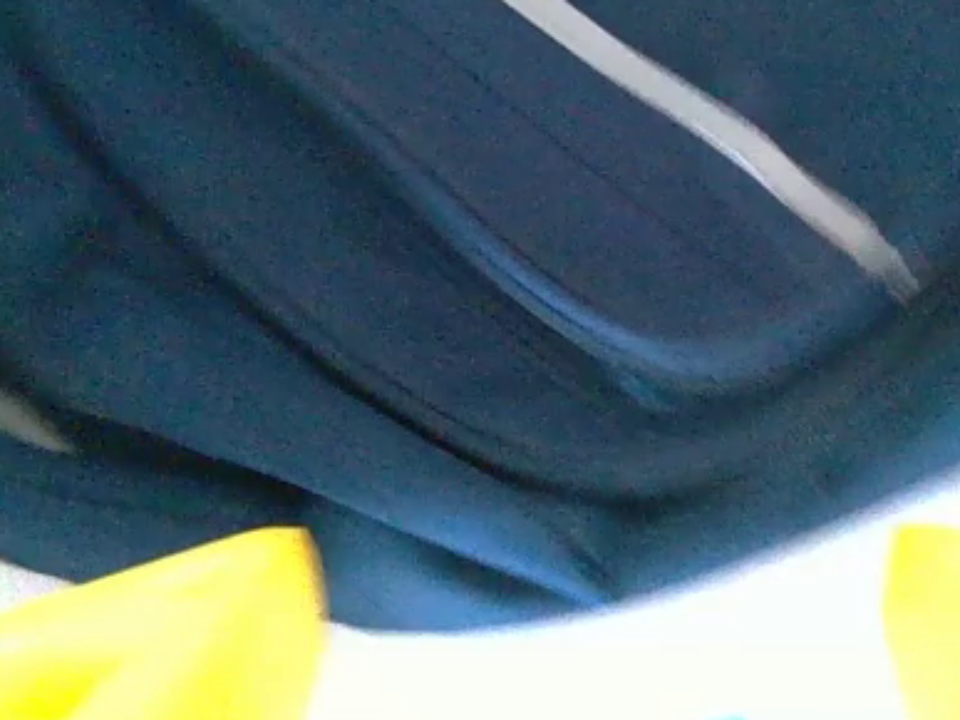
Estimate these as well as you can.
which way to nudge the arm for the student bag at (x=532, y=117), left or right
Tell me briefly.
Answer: It's left for the student bag at (x=532, y=117).
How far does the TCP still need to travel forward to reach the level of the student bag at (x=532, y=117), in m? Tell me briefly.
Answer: Approximately 0.153 m.
